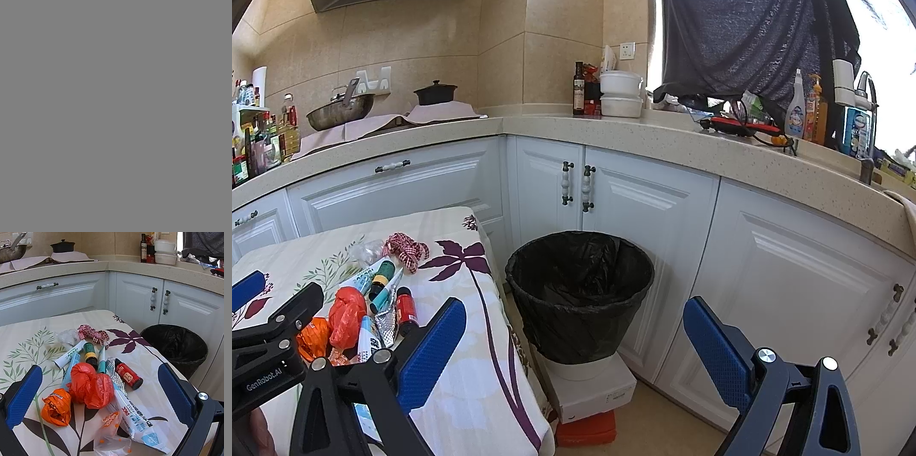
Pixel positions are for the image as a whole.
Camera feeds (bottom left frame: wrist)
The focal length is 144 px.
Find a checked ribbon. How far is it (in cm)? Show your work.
Pixel: (93, 334)
Edge pixels: (77, 330), (109, 338)
Size in the image = sqrt((109 - 77)**2 + (338 - 330)**2) = 33 px
Physical size ~ 8.3 cm
Depth = focal length * physical size / size in the image = 144 * 8.3 / 33 = 36.2 cm
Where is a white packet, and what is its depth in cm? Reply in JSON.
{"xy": [135, 417], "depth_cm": 14.8}
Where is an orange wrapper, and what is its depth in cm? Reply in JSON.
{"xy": [57, 408], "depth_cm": 15.3}
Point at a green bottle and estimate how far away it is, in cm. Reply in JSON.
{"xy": [90, 354], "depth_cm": 27.6}
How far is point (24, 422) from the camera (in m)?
0.156
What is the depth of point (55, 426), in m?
0.158
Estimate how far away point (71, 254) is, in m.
0.868
